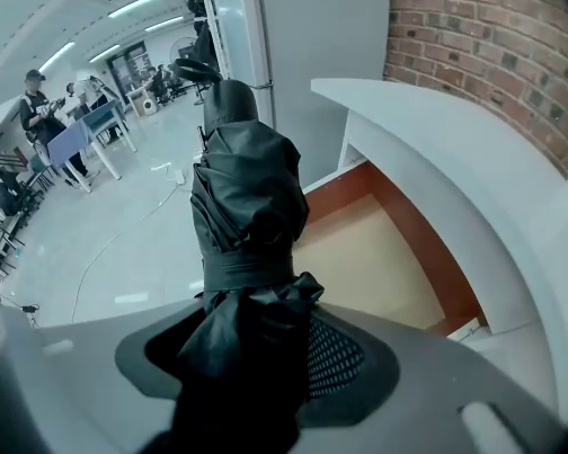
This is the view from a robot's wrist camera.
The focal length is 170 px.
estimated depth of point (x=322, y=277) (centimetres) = 32.5
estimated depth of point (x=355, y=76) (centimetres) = 49.2
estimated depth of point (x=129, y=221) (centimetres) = 101.3
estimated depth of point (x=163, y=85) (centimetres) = 324.8
